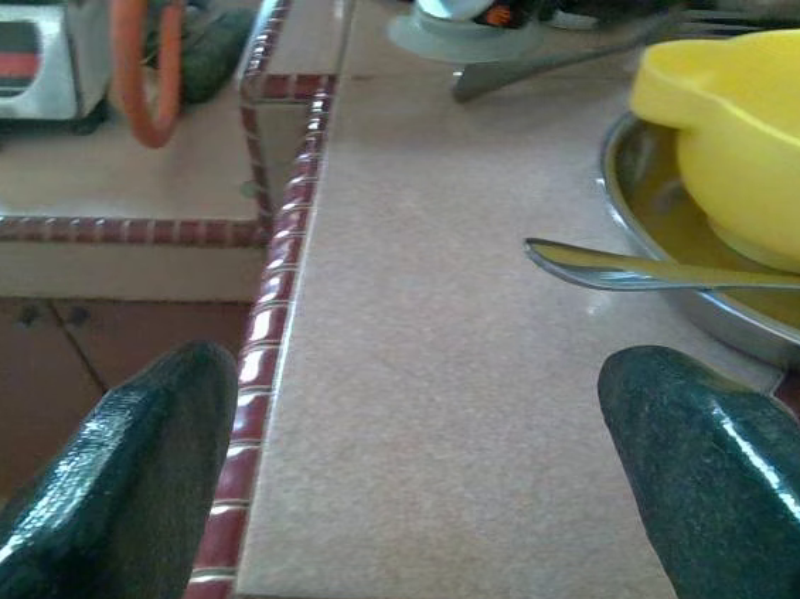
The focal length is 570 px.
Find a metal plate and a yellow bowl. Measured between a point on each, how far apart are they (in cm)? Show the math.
Metal plate: pixel (778, 326), depth: about 16.3 cm
Yellow bowl: pixel (768, 102), depth: about 21.9 cm
Offset across the image: about 9.4 cm
Depth offset = 21.9 - 16.3 = 5.6 cm
Total distance = sqrt(offset across the image^2 + depth offset^2) = sqrt(9.4^2 + 5.6^2) = 10.9 cm
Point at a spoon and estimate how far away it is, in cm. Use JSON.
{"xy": [586, 268], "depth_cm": 15.9}
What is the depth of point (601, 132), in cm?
28.6
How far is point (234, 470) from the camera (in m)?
0.172
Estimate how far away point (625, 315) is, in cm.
20.6
